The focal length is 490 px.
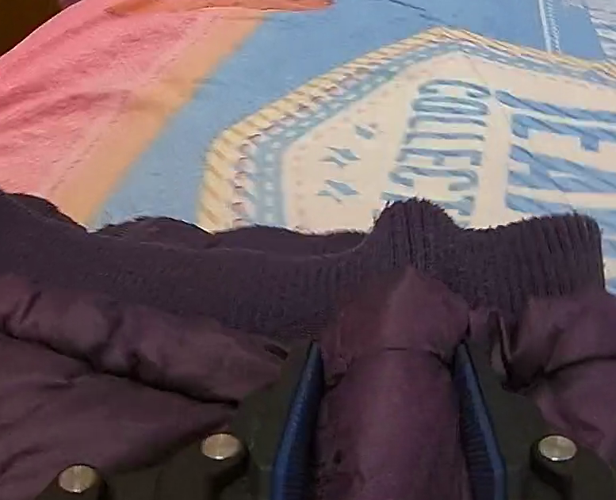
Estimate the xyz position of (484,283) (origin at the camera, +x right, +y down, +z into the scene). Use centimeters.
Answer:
(5.0, 1.0, 13.4)

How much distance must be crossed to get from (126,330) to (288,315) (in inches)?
2.21

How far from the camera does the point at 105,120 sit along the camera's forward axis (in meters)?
0.331

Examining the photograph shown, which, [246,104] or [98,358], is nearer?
[98,358]

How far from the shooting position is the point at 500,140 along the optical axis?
0.832ft

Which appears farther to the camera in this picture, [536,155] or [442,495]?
[536,155]

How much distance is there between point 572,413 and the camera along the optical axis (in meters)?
0.104

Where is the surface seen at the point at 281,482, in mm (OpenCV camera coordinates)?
(-5, 37, 72)

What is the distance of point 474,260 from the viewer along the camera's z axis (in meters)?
0.139

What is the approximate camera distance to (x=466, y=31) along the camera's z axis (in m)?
0.348

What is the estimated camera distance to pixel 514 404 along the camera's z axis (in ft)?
0.277

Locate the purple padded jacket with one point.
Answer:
[128,397]

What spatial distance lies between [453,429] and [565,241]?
0.237 ft

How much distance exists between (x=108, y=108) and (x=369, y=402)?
320mm

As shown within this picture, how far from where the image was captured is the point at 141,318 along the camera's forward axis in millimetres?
160

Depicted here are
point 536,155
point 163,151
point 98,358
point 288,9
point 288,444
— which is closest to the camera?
point 288,444

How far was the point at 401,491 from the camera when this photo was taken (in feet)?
0.273

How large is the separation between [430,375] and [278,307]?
0.062 meters
